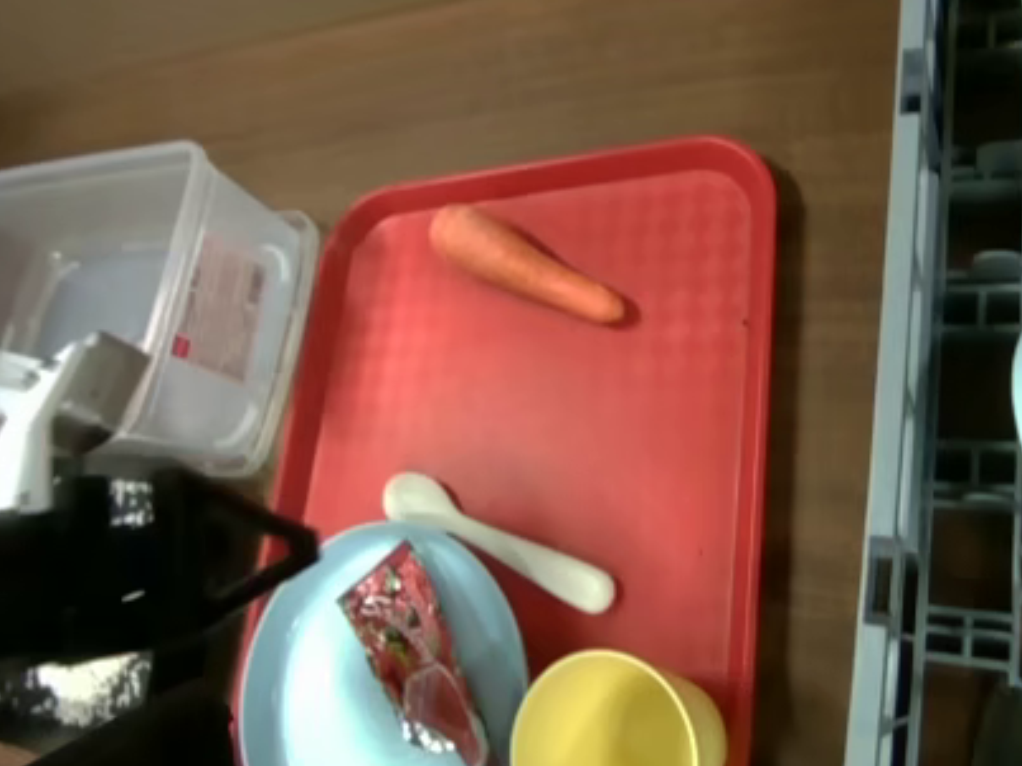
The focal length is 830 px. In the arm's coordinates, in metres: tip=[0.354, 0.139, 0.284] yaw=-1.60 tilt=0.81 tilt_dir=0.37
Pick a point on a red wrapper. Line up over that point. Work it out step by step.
Red wrapper: at (391, 602)
Where the gripper would land: (858, 689)
Offset right in the picture ≈ -0.239 m
Offset up in the picture ≈ 0.042 m
Picture right, in the arm's axes = (cos(yaw), sin(yaw)) = (cos(-1.60), sin(-1.60)) = (-0.029, -1.000)
Picture up, in the arm's axes = (-sin(yaw), cos(yaw)) = (1.000, -0.029)
Move = offset right * picture right + offset up * picture up = -0.239 * (-0.029, -1.000) + 0.042 * (1.000, -0.029) = (0.049, 0.238) m
Goal = tip + move = (0.354, 0.139) + (0.049, 0.238) = (0.403, 0.377) m
Length of the move = sqrt(0.049^2 + 0.238^2) = 0.243 m
Lined up already (within 0.02 m)? 0.243 >= 0.02, so no
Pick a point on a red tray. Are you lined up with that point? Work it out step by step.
Red tray: at (584, 424)
Where the gripper would land: (858, 689)
Offset right in the picture ≈ -0.131 m
Offset up in the picture ≈ 0.134 m
Picture right, in the arm's axes = (cos(yaw), sin(yaw)) = (cos(-1.60), sin(-1.60)) = (-0.029, -1.000)
Picture up, in the arm's axes = (-sin(yaw), cos(yaw)) = (1.000, -0.029)
Move = offset right * picture right + offset up * picture up = -0.131 * (-0.029, -1.000) + 0.134 * (1.000, -0.029) = (0.138, 0.127) m
Goal = tip + move = (0.354, 0.139) + (0.138, 0.127) = (0.492, 0.266) m
Length of the move = sqrt(0.138^2 + 0.127^2) = 0.188 m
Lined up (within 0.02 m)? 0.188 >= 0.02, so no
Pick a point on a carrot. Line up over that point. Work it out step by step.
Carrot: at (475, 242)
Where the gripper would land: (858, 689)
Offset right in the picture ≈ -0.185 m
Offset up in the picture ≈ 0.238 m
Picture right, in the arm's axes = (cos(yaw), sin(yaw)) = (cos(-1.60), sin(-1.60)) = (-0.029, -1.000)
Picture up, in the arm's axes = (-sin(yaw), cos(yaw)) = (1.000, -0.029)
Move = offset right * picture right + offset up * picture up = -0.185 * (-0.029, -1.000) + 0.238 * (1.000, -0.029) = (0.243, 0.178) m
Goal = tip + move = (0.354, 0.139) + (0.243, 0.178) = (0.597, 0.317) m
Length of the move = sqrt(0.243^2 + 0.178^2) = 0.301 m
Lined up already (within 0.02 m)? 0.301 >= 0.02, so no
